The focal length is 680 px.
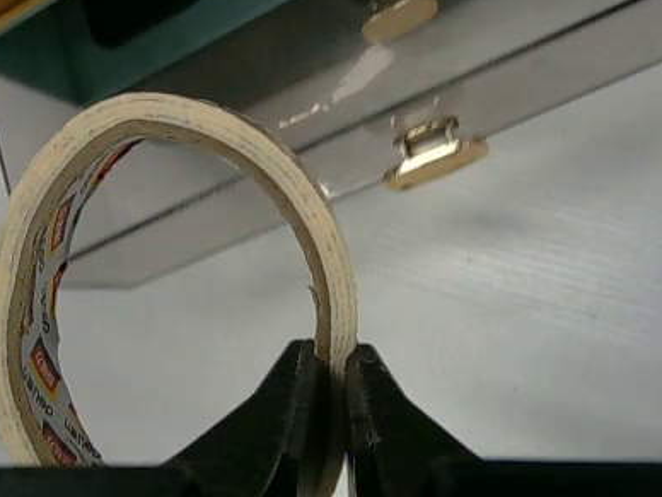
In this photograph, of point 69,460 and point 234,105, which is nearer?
point 69,460

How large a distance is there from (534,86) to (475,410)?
6.78 inches

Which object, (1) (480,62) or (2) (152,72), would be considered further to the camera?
(1) (480,62)

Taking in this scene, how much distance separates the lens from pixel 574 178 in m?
0.343

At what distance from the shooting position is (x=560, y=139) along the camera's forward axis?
347 millimetres

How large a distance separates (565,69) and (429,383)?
179mm

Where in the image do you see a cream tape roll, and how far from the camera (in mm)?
(169, 111), 137 mm

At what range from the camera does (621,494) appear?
0.106ft

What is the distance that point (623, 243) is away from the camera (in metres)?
0.332

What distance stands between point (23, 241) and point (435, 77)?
0.277 metres

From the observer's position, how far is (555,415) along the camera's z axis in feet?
1.093

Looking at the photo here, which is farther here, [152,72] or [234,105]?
[234,105]

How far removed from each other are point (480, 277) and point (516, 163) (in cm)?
6.3

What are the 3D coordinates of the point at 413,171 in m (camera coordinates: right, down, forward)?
(0.030, -0.028, 0.246)

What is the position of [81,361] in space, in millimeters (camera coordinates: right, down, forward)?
(-162, 73, 432)

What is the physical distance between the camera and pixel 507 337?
345 mm

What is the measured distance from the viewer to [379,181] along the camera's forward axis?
0.377m

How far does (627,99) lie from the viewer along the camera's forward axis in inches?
13.32
